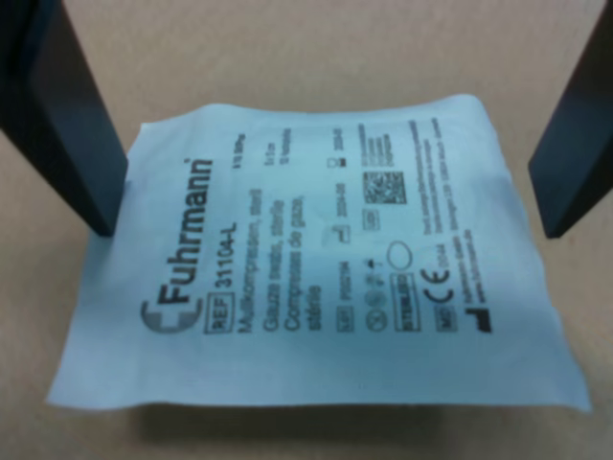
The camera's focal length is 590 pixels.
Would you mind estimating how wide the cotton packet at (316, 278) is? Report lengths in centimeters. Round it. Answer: 8 cm.
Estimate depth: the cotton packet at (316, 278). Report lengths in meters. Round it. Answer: 0.10 m.
